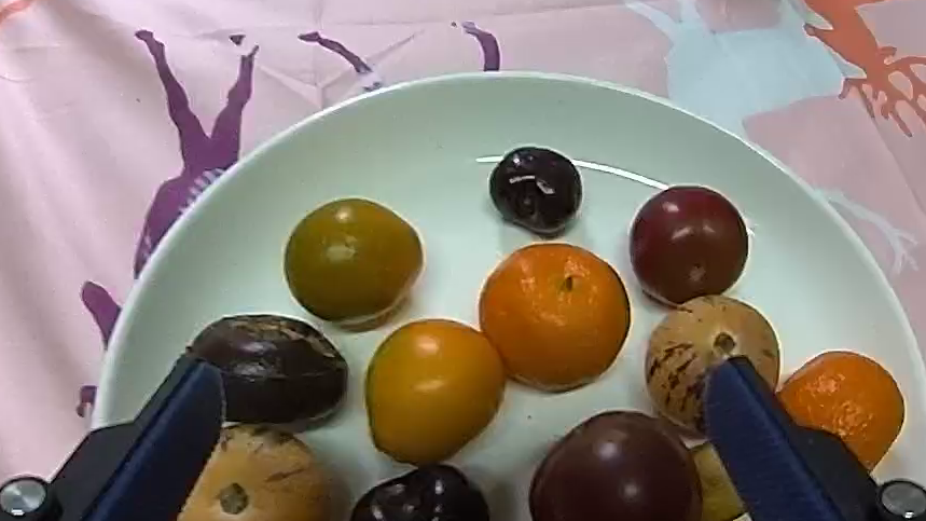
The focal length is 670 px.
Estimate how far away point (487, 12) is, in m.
0.328
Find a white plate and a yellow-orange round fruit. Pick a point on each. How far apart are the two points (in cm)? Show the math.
White plate: at (392, 139), depth ~ 23.8 cm
Yellow-orange round fruit: at (434, 378), depth ~ 16.9 cm
Offset across the image ~ 6.9 cm
Depth offset = 23.8 - 16.9 = 6.9 cm
Total distance = sqrt(offset across the image**2 + depth offset**2) = sqrt(6.9**2 + 6.9**2) = 9.8 cm
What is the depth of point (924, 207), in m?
0.248
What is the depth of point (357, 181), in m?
0.233
